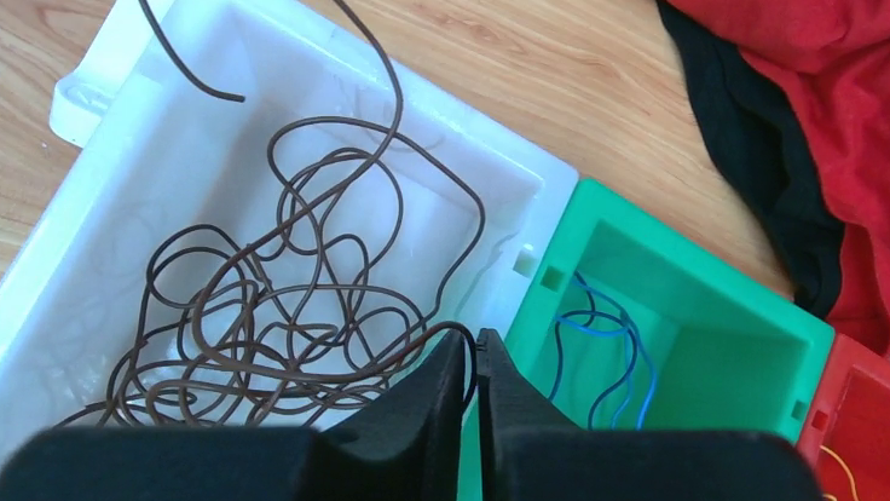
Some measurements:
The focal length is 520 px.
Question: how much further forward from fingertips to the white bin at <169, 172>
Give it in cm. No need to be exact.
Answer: 4 cm.

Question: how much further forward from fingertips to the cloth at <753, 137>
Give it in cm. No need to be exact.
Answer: 15 cm.

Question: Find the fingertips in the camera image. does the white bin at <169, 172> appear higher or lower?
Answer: Higher.

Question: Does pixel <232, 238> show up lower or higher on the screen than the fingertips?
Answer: Higher.

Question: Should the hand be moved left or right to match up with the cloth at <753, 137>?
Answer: Right.

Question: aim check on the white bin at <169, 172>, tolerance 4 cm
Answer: No.

